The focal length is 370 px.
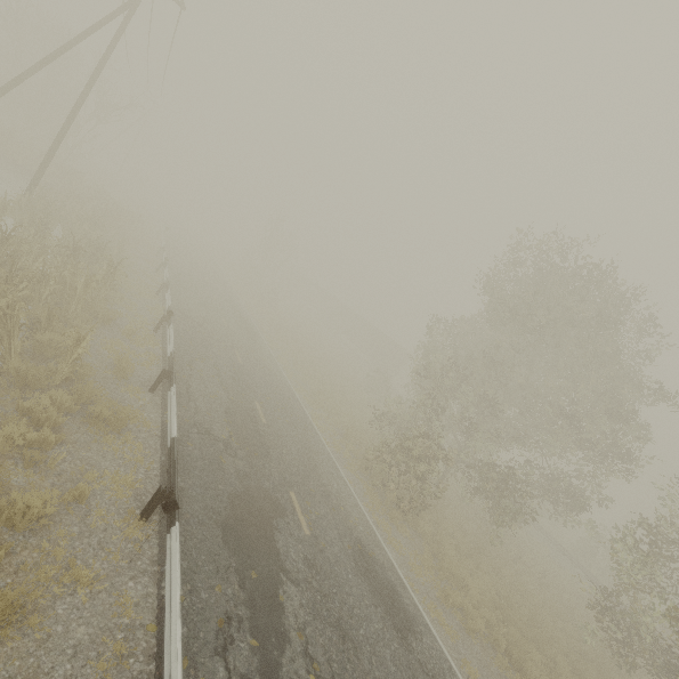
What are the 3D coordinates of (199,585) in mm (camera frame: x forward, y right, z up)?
(6405, -2489, -4381)

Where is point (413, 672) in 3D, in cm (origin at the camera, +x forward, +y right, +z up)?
(775, 160, -718)

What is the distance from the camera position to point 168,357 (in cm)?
1247

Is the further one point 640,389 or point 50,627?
point 640,389

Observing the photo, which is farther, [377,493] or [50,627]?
[377,493]

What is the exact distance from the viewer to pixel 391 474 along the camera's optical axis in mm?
15393

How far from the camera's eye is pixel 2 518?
211 inches

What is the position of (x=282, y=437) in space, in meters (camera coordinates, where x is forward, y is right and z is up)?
(13.66, -2.14, -3.71)

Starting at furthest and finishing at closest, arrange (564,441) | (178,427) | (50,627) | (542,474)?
(542,474), (564,441), (178,427), (50,627)

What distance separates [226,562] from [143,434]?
13.1 feet

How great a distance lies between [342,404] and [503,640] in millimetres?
15266

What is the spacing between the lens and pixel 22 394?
25.7 feet

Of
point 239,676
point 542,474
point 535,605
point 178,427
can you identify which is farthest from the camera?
point 542,474

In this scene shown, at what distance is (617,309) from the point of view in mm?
17169

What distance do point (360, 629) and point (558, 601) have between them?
16120 millimetres

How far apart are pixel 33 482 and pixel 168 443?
2.60 meters

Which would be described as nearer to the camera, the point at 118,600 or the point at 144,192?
the point at 118,600

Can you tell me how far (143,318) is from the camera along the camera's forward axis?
15.7m

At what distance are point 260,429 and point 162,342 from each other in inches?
218

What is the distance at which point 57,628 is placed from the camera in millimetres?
4802

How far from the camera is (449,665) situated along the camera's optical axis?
8787 millimetres

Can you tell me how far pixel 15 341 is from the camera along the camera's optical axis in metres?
8.52
